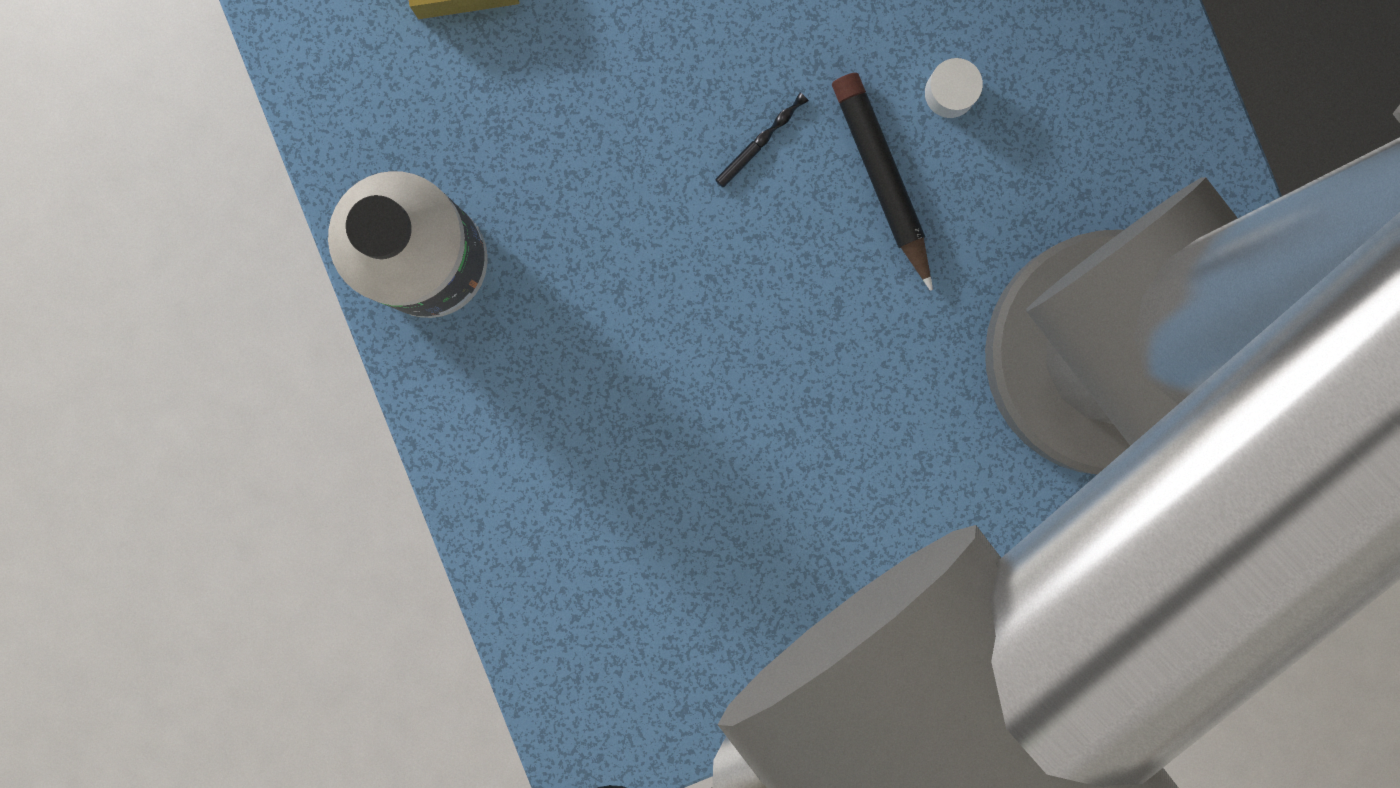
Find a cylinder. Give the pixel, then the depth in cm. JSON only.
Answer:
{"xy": [953, 88], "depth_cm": 100.7}

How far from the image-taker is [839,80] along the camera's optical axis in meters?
1.018

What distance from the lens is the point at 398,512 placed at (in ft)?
6.250

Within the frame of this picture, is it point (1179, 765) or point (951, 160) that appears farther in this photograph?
point (1179, 765)

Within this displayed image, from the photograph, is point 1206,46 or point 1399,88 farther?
point 1399,88

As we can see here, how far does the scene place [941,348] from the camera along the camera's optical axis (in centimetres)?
103.0

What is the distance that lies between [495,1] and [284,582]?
103.2 centimetres

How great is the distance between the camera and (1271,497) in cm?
49.9

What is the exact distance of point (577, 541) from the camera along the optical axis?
1.028 metres

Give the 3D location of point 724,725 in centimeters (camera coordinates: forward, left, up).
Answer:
(56.5, -0.8, -10.5)

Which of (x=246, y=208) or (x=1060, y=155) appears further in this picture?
(x=246, y=208)

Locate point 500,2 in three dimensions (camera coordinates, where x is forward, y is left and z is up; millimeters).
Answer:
(1025, 114, 225)

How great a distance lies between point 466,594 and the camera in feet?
3.372

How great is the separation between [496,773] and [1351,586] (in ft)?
4.890

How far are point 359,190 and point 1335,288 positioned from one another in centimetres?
53.8

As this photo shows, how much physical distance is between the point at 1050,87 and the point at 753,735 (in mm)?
591

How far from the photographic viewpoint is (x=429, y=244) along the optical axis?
2.945 ft

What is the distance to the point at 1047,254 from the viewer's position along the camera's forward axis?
0.999 meters
